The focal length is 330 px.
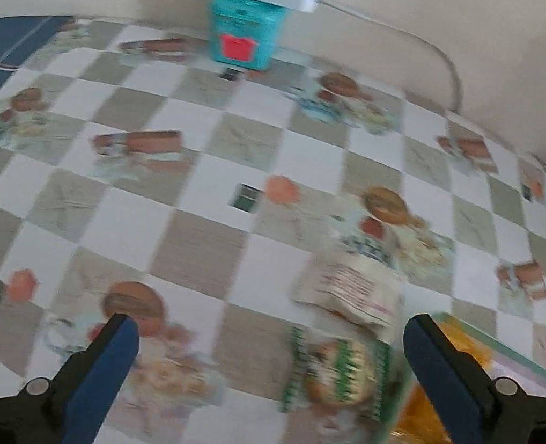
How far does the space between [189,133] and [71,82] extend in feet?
0.607

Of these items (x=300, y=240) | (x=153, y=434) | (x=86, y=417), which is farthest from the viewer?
(x=300, y=240)

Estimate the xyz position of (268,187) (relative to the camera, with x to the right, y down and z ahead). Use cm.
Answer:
(-0.4, -3.1, 29.7)

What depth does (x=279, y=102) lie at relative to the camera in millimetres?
352

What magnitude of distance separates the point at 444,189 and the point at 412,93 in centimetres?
15.6

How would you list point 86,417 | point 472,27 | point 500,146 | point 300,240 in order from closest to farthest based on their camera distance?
point 86,417
point 300,240
point 472,27
point 500,146

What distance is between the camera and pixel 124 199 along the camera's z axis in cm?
26.7

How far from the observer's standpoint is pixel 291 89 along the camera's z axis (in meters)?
0.369

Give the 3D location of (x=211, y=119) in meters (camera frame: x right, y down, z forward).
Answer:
(-0.064, -0.106, 0.324)

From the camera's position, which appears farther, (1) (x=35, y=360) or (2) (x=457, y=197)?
(2) (x=457, y=197)

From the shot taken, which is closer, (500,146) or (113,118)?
(113,118)

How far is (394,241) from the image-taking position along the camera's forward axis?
294mm

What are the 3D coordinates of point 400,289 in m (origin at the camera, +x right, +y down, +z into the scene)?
(0.113, 0.059, 0.272)

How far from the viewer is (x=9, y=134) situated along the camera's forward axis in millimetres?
275

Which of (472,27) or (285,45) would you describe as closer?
(472,27)

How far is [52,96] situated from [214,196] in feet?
0.816

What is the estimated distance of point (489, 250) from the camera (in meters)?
0.310

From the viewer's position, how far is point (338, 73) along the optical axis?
1.299 feet

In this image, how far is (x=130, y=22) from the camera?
0.392 metres

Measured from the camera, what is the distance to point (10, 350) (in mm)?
187

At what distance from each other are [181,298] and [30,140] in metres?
0.243

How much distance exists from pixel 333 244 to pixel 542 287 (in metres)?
0.290

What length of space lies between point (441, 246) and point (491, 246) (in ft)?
0.259
